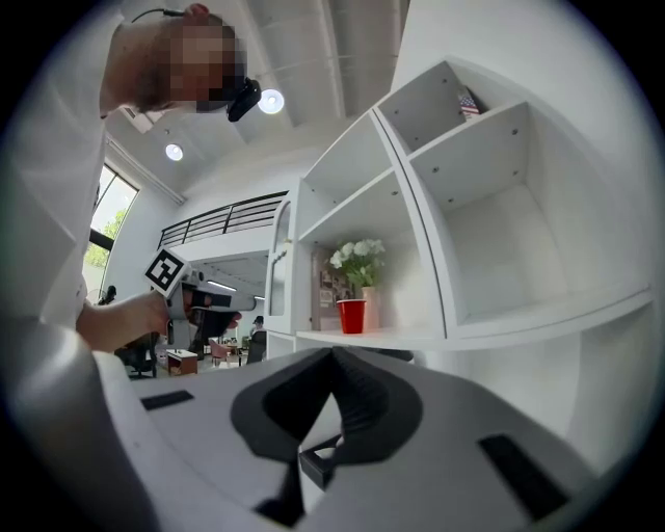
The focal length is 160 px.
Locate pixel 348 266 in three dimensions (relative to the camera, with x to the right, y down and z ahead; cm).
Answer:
(4.7, 0.0, 48.3)

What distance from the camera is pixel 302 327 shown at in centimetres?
47.2

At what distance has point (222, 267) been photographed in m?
3.514

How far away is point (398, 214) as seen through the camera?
406mm

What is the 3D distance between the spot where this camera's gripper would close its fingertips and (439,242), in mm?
194

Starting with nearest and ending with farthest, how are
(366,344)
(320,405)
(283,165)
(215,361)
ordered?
(320,405), (366,344), (283,165), (215,361)

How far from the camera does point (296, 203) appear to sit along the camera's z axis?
1.955ft

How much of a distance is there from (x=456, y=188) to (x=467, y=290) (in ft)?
0.829

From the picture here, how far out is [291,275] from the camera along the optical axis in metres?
0.501

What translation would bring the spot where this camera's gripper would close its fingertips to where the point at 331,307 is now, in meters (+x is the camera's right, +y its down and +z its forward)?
(0.002, 0.084, 0.414)

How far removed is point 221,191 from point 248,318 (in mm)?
4825

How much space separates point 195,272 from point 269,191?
3376 millimetres

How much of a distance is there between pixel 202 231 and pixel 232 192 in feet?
3.910

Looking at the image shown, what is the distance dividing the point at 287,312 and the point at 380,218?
15.90 inches

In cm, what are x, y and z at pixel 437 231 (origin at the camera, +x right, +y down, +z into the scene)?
(15.2, -5.2, 20.1)

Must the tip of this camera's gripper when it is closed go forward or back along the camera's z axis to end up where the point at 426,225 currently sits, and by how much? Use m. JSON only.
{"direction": "forward", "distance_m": 0.102}

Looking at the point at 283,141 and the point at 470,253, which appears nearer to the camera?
the point at 470,253

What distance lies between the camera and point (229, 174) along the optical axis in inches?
131.14

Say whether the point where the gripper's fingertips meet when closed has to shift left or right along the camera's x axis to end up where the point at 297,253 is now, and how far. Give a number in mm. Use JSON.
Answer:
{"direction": "left", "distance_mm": 118}

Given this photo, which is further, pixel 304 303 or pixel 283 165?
pixel 283 165

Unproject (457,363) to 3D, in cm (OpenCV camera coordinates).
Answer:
(68.5, 53.4, 64.8)

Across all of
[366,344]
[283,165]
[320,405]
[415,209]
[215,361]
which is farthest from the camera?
[215,361]

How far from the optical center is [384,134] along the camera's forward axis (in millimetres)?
304

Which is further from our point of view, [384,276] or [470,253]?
[384,276]

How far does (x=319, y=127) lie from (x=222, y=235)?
341.6cm

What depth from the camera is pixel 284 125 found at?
307.6 centimetres

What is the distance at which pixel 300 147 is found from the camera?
310.4cm
